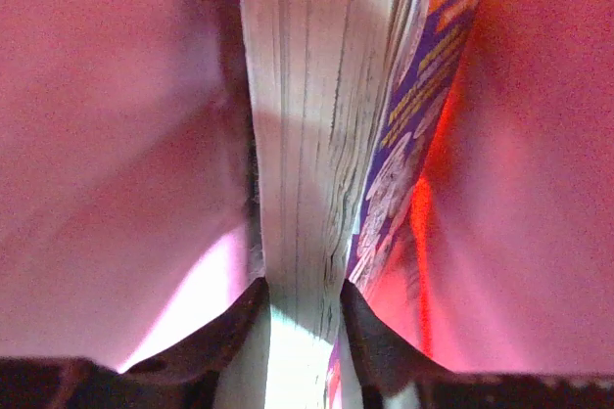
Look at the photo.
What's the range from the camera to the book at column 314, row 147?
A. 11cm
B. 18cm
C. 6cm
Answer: A
